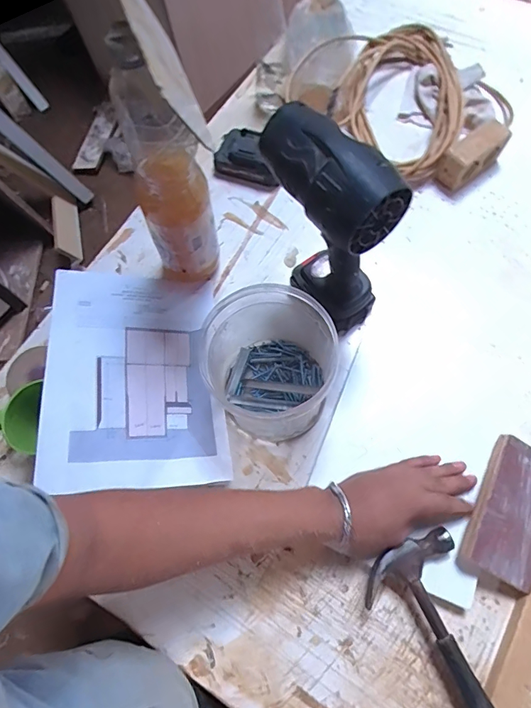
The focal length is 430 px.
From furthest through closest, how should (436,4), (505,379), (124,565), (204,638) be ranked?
(436,4)
(505,379)
(204,638)
(124,565)

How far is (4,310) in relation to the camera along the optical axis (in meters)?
1.777

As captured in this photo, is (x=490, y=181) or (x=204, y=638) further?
(x=490, y=181)

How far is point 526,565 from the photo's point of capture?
469 mm

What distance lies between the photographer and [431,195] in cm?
68.3

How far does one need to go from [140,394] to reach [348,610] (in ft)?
1.125

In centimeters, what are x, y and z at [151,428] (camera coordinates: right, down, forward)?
(-13.3, 8.7, 50.9)

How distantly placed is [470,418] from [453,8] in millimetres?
886

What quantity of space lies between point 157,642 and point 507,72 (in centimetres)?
101.9

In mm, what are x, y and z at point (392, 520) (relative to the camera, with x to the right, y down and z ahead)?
(130, 170, 443)

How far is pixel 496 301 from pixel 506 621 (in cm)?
39.9

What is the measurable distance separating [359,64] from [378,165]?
50.8cm

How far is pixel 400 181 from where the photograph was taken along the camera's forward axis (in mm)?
387

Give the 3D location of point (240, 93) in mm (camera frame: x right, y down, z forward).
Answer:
(-46, -477, 797)

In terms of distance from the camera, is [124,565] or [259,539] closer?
[124,565]

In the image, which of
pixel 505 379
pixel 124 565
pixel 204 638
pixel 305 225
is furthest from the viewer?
pixel 305 225

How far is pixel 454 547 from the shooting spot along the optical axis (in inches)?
18.75

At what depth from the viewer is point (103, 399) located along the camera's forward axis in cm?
50.2

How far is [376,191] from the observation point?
1.222 ft

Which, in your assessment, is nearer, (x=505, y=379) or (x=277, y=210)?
(x=505, y=379)

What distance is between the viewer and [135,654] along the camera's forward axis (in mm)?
452

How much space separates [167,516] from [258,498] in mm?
94

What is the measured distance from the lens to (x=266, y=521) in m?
0.412
